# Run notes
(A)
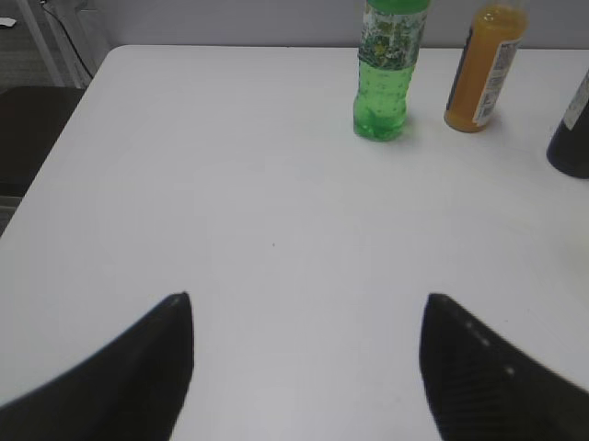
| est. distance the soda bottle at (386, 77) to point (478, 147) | 0.14 m |
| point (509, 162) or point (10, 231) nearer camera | point (10, 231) |
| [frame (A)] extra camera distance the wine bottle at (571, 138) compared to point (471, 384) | 0.35 m |
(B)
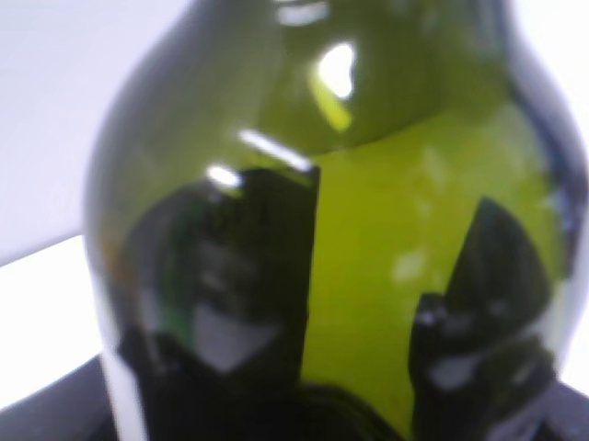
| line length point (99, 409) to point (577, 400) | 0.07 m |
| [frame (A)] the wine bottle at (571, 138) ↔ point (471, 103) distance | 0.10 m |
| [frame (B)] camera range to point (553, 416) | 0.07 m |
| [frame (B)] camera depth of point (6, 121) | 0.26 m |
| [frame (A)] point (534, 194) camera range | 0.44 m |
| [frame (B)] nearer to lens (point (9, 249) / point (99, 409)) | point (99, 409) |
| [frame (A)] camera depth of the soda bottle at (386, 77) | 0.43 m |
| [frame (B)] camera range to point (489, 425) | 0.08 m |
